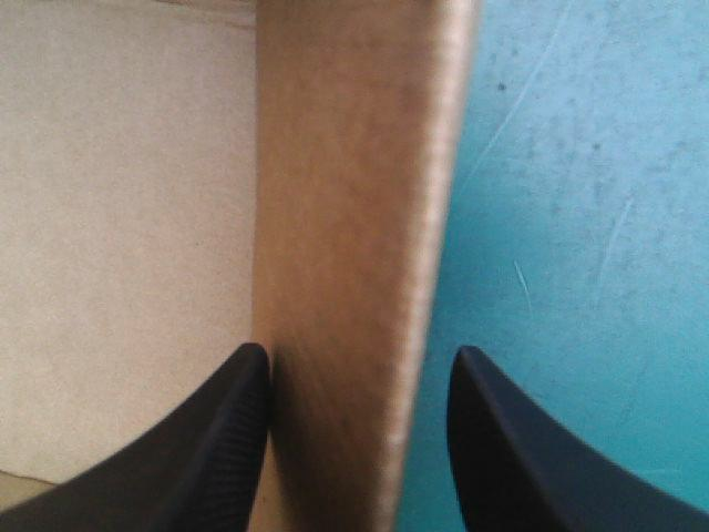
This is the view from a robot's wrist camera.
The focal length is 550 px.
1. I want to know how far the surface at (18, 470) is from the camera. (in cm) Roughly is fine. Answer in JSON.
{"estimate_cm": 21}
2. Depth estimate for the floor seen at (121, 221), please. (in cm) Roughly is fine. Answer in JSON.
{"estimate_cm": 18}
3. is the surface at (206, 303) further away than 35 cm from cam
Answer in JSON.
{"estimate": false}
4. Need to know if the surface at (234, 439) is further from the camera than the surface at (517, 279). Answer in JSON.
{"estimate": false}
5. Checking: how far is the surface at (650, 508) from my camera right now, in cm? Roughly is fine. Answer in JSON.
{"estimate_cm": 7}
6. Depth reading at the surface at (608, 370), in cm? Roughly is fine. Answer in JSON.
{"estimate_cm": 17}
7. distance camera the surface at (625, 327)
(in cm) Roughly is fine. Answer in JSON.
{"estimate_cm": 17}
